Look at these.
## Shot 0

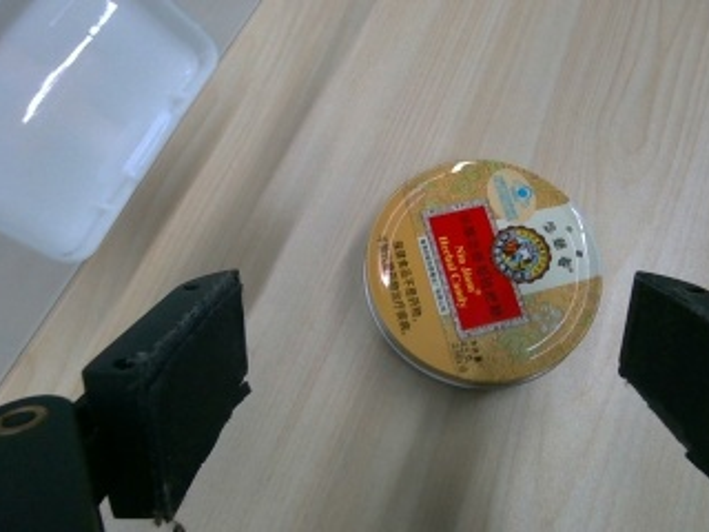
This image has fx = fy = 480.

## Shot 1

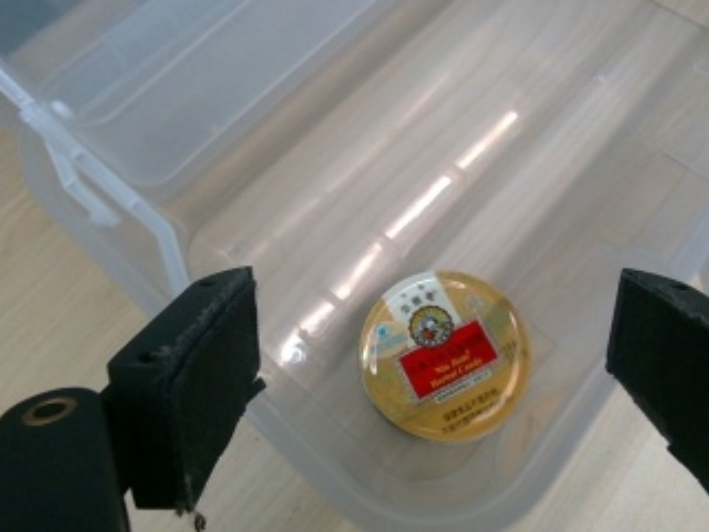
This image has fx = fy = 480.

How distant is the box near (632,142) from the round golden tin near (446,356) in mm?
162mm or so.
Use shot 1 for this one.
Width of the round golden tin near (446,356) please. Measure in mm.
I'd estimate 68mm.
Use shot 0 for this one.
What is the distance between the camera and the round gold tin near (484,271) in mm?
It's roughly 141mm from the lens.
